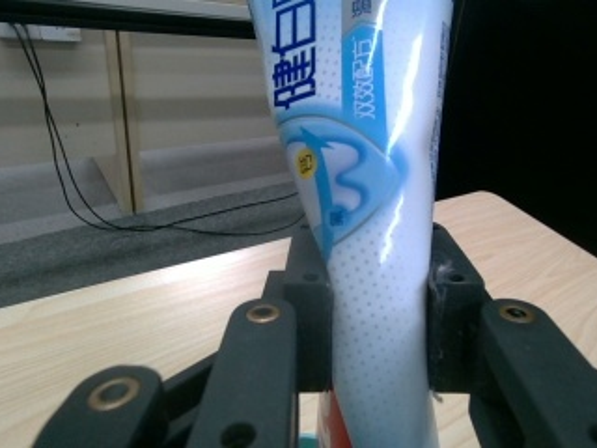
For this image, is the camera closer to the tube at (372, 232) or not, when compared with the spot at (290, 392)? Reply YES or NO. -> NO
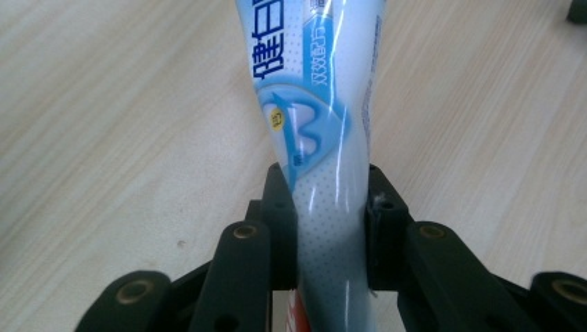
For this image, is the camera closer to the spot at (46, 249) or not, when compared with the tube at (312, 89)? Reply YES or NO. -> NO
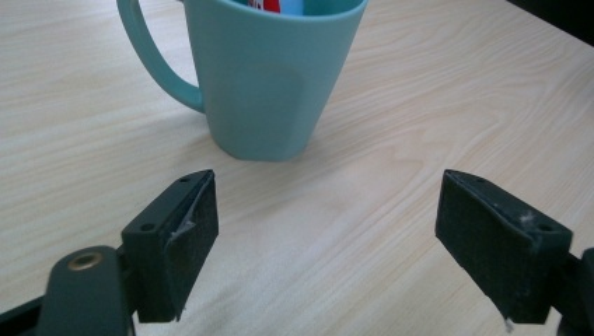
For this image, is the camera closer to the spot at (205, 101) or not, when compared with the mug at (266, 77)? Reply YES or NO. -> NO
